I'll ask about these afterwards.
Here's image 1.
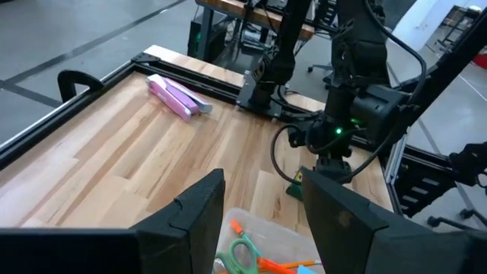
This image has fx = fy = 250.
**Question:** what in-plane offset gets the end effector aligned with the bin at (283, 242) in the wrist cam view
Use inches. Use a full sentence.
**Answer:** Before approaching the bin at (283, 242), the arm must first move 2.2 inches to the right and 10.2 inches down.

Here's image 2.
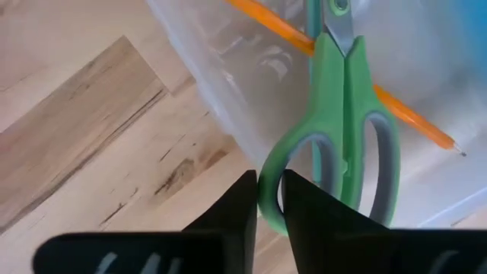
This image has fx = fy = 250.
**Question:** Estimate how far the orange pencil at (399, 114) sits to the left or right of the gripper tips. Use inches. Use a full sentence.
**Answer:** In the left-right direction, the orange pencil at (399, 114) is displaced from the claw by 3.0 inches to the right.

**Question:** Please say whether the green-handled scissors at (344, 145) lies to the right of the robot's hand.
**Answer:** yes

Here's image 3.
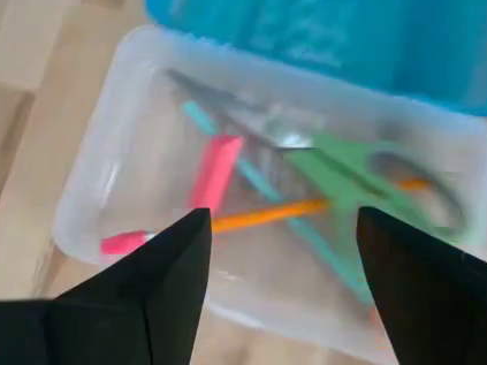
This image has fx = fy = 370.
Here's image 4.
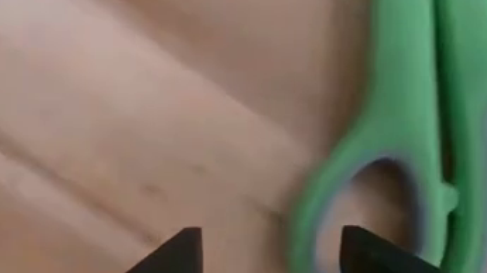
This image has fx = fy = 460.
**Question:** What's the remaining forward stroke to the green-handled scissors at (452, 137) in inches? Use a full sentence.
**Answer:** In the pointing direction, the distance still to close between the jaws and the green-handled scissors at (452, 137) is 0.5 inches.

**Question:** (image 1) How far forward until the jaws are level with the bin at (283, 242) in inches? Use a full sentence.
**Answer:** In the gripper's forward direction, the gap from the tips to the bin at (283, 242) measures 9.6 inches.

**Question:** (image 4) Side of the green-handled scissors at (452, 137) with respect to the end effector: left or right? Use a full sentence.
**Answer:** To line up with the green-handled scissors at (452, 137), the gripper must shift right.

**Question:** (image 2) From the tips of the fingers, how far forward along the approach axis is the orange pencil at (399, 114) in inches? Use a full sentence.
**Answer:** Along where the gripper points, the separation between its tips and the orange pencil at (399, 114) is 1.6 inches.

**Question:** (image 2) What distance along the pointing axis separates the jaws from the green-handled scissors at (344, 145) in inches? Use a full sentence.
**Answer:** Projected onto the approach axis, the distance from the fingertips to the green-handled scissors at (344, 145) comes to 0.3 inches.

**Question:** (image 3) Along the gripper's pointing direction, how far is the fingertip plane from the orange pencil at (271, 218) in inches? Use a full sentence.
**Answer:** Looking down the gripper's axis, the fingertips are behind the orange pencil at (271, 218) by 3.7 inches.

